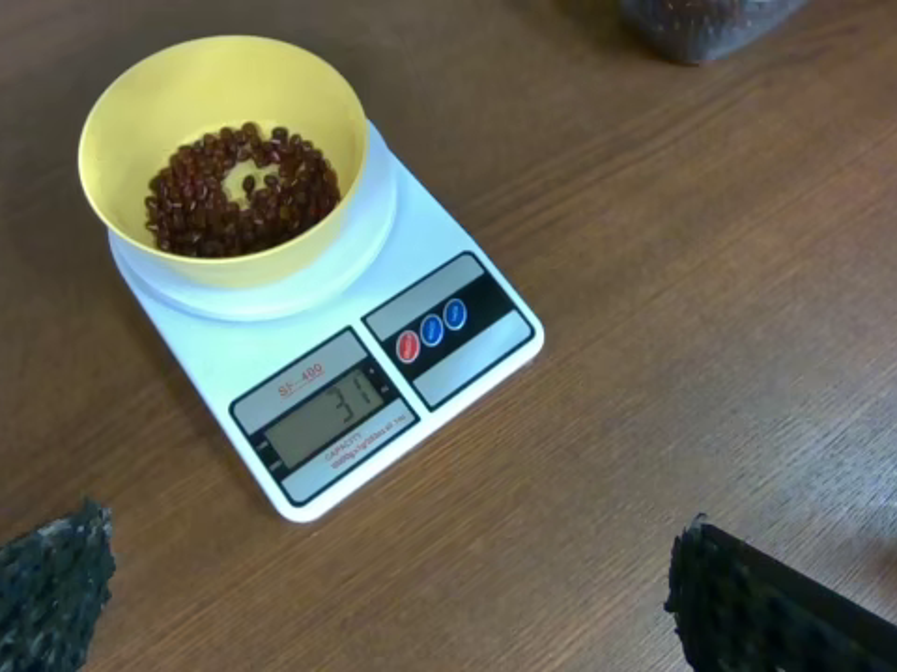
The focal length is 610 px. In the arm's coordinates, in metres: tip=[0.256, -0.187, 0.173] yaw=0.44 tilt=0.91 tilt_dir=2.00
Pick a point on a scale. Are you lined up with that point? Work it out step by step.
Scale: pixel (339, 357)
Spot straight below the gripper: (387, 603)
Error right in the picture ≈ -0.024 m
Error up in the picture ≈ 0.104 m
Picture right, in the arm's axes = (cos(yaw), sin(yaw)) = (cos(0.44), sin(0.44)) = (0.905, 0.426)
Picture up, in the arm's axes = (-sin(yaw), cos(yaw)) = (-0.426, 0.905)
Move = error right × picture right + error up × picture up = -0.024 × (0.905, 0.426) + 0.104 × (-0.426, 0.905) = (-0.066, 0.084) m
Goal = tip + move = (0.256, -0.187) + (-0.066, 0.084) = (0.190, -0.103) m
Length of the move = √((-0.066)² + 0.084²) = 0.107 m
Lined up (within 0.02 m)? 0.107 ≥ 0.02, so no
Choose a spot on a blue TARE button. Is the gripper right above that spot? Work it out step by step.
Blue TARE button: pixel (456, 308)
Spot straight below the gripper: (387, 603)
Error right in the picture ≈ 0.031 m
Error up in the picture ≈ 0.132 m
Picture right, in the arm's axes = (cos(yaw), sin(yaw)) = (cos(0.44), sin(0.44)) = (0.905, 0.426)
Picture up, in the arm's axes = (-sin(yaw), cos(yaw)) = (-0.426, 0.905)
Move = error right × picture right + error up × picture up = 0.031 × (0.905, 0.426) + 0.132 × (-0.426, 0.905) = (-0.028, 0.133) m
Goal = tip + move = (0.256, -0.187) + (-0.028, 0.133) = (0.228, -0.054) m
Length of the move = √((-0.028)² + 0.133²) = 0.136 m
Lined up (within 0.02 m)? 0.136 ≥ 0.02, so no
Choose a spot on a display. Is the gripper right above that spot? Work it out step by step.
Display: pixel (348, 400)
Spot straight below the gripper: (387, 603)
Error right in the picture ≈ -0.019 m
Error up in the picture ≈ 0.085 m
Picture right, in the arm's axes = (cos(yaw), sin(yaw)) = (cos(0.44), sin(0.44)) = (0.905, 0.426)
Picture up, in the arm's axes = (-sin(yaw), cos(yaw)) = (-0.426, 0.905)
Move = error right × picture right + error up × picture up = -0.019 × (0.905, 0.426) + 0.085 × (-0.426, 0.905) = (-0.053, 0.069) m
Goal = tip + move = (0.256, -0.187) + (-0.053, 0.069) = (0.203, -0.118) m
Length of the move = √((-0.053)² + 0.069²) = 0.087 m
Lined up (within 0.02 m)? 0.087 ≥ 0.02, so no
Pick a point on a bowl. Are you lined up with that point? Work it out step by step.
Bowl: pixel (215, 83)
Spot straight below the gripper: (387, 603)
Error right in the picture ≈ -0.086 m
Error up in the picture ≈ 0.223 m
Picture right, in the arm's axes = (cos(yaw), sin(yaw)) = (cos(0.44), sin(0.44)) = (0.905, 0.426)
Picture up, in the arm's axes = (-sin(yaw), cos(yaw)) = (-0.426, 0.905)
Move = error right × picture right + error up × picture up = -0.086 × (0.905, 0.426) + 0.223 × (-0.426, 0.905) = (-0.173, 0.165) m
Goal = tip + move = (0.256, -0.187) + (-0.173, 0.165) = (0.083, -0.022) m
Length of the move = √((-0.173)² + 0.165²) = 0.239 m
Lined up (within 0.02 m)? 0.239 ≥ 0.02, so no
